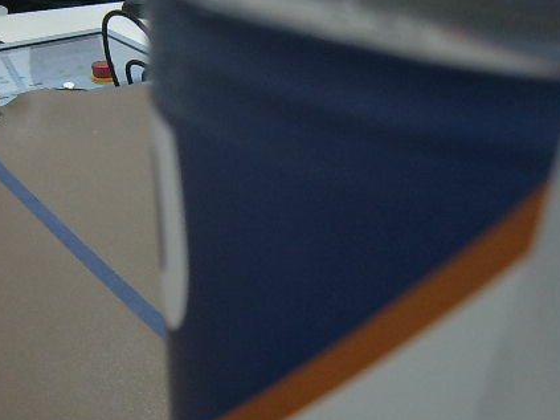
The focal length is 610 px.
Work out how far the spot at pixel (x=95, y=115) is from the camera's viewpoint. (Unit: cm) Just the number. 53.9
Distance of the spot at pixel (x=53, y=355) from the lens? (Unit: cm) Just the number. 29.7
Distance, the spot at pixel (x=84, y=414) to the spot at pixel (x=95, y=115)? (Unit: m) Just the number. 0.327
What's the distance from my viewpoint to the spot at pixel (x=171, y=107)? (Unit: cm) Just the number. 22.3
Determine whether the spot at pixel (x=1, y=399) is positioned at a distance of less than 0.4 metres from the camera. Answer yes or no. yes
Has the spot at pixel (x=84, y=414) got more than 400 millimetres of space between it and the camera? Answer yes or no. no
